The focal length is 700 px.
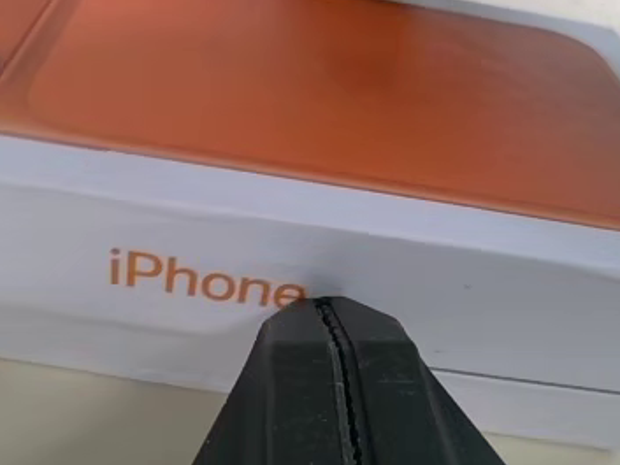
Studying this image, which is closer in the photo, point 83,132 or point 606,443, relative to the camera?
point 83,132

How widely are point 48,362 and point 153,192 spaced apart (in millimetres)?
46

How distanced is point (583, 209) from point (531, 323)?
0.02 meters

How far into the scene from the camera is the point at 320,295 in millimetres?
99

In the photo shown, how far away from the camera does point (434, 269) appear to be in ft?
0.32

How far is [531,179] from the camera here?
109 millimetres

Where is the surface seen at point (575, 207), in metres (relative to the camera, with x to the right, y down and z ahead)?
(0.039, -0.004, 0.106)

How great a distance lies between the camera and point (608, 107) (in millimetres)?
139

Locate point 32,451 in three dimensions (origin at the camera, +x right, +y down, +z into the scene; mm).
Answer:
(-45, 36, 108)

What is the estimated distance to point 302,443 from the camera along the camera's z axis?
0.205ft

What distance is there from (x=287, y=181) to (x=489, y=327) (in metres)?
0.04

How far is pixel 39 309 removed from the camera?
104 millimetres

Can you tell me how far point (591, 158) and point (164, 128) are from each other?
0.230ft

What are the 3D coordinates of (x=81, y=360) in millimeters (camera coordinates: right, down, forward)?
(-39, 22, 114)

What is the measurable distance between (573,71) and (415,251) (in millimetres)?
77

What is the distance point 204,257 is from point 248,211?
0.40 inches

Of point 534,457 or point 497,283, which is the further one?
point 534,457

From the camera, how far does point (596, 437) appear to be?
0.13 metres

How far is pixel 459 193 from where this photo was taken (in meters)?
0.10

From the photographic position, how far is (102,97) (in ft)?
0.34

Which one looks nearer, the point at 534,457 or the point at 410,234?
the point at 410,234
